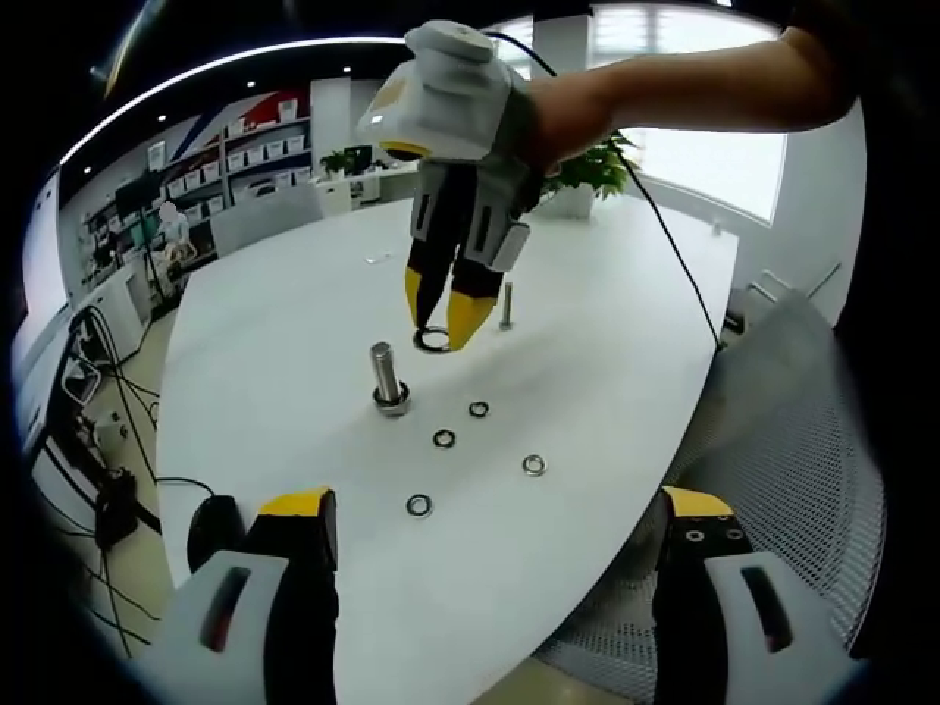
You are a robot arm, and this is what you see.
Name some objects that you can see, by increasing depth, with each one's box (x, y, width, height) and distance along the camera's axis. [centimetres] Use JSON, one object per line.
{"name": "green potted plant", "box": [539, 132, 100, 87], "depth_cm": 89.2}
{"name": "green potted plant", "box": [319, 150, 32, 28], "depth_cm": 247.7}
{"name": "white storage bin", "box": [266, 140, 19, 20], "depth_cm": 282.9}
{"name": "white storage bin", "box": [286, 135, 20, 19], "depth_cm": 300.5}

